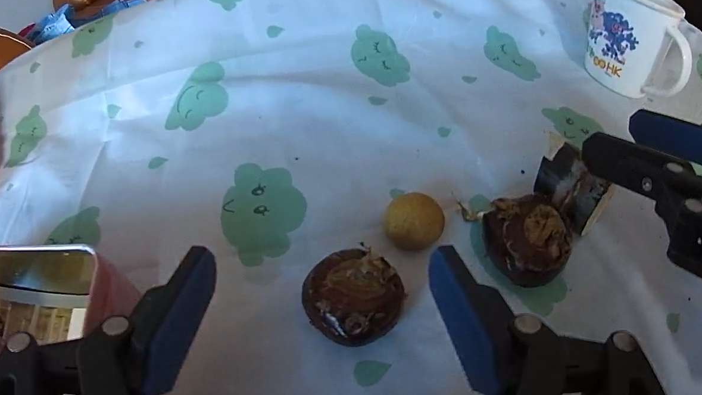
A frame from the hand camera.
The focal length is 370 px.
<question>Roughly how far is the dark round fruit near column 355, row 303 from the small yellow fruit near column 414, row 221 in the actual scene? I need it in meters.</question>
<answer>0.047 meters</answer>
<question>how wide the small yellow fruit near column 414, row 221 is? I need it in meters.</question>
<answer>0.027 meters</answer>
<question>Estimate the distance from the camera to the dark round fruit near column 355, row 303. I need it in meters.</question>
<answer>0.122 meters</answer>
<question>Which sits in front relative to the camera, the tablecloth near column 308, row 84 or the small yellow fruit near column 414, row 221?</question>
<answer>the small yellow fruit</answer>
